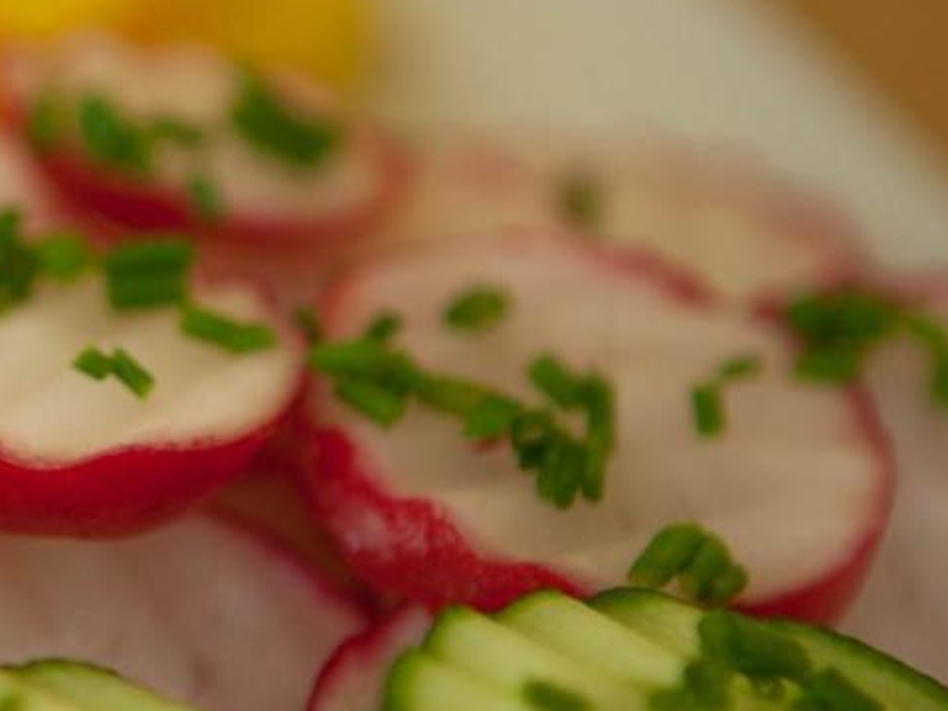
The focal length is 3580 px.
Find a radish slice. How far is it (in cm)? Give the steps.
Pixel: (658, 466)
Endpoints: (311, 393), (889, 482)
Size in the image = sqrt((889 - 311)^2 + (482 - 393)^2) = 585 px
True size ≈ 3.6 cm
Depth = focal length * true size / size in the image = 3580 * 3.6 / 585 = 22.0 cm
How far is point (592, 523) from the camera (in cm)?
21.7
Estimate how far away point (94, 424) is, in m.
0.210
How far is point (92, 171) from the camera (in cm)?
25.6
